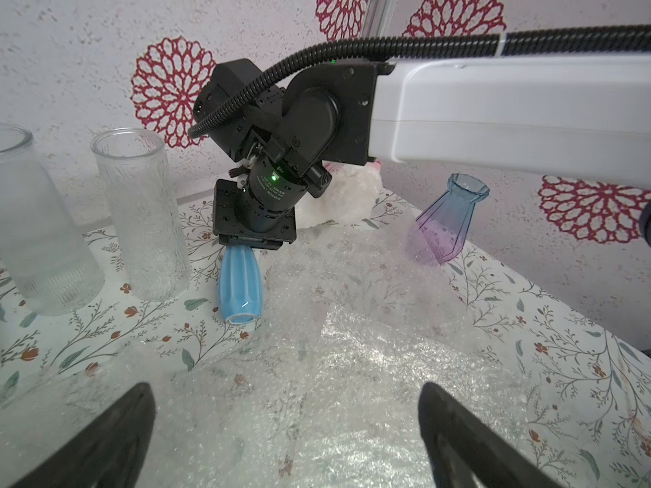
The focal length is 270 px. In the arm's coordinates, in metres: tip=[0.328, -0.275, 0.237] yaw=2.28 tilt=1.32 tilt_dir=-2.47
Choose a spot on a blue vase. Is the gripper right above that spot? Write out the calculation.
Blue vase: pixel (239, 273)
Spot straight below the gripper: below the picture
Error right in the picture ≈ -0.040 m
Error up in the picture ≈ 0.193 m
Picture right, in the arm's axes = (cos(yaw), sin(yaw)) = (cos(2.28), sin(2.28)) = (-0.651, 0.759)
Picture up, in the arm's axes = (-sin(yaw), cos(yaw)) = (-0.759, -0.651)
Move = error right × picture right + error up × picture up = -0.040 × (-0.651, 0.759) + 0.193 × (-0.759, -0.651) = (-0.120, -0.156) m
New position = tip + move = (0.328, -0.275) + (-0.120, -0.156) = (0.208, -0.431) m
Length of the move = √((-0.120)² + (-0.156)²) = 0.197 m
Lined up (within 0.02 m)? 0.197 ≥ 0.02, so no
